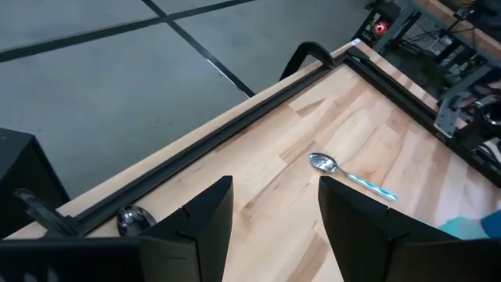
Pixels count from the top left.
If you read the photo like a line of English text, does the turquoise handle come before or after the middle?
After

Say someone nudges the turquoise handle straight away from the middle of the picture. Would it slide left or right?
Right

